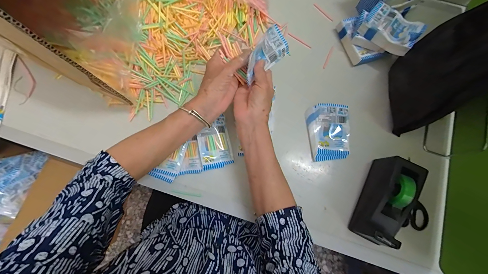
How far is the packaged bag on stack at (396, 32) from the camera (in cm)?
42.5
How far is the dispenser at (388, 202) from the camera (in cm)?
37.0
